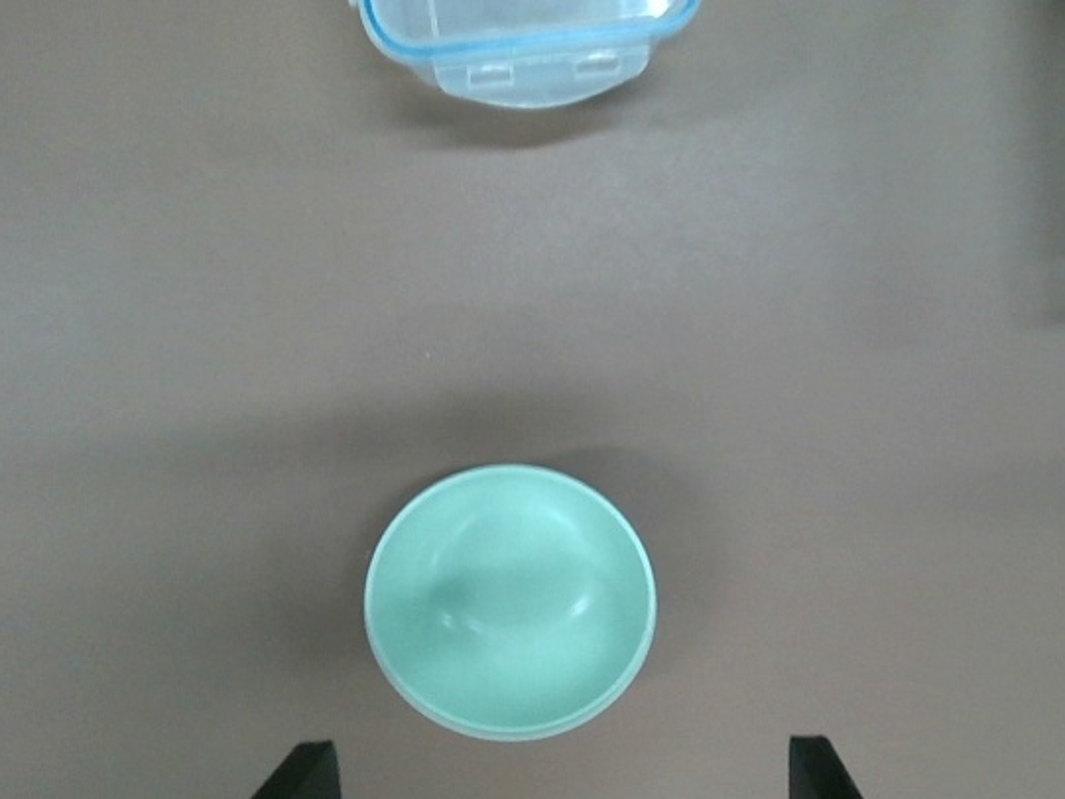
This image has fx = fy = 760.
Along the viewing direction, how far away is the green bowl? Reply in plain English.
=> That's 39 centimetres.
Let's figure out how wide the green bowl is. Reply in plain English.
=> 14 centimetres, roughly.
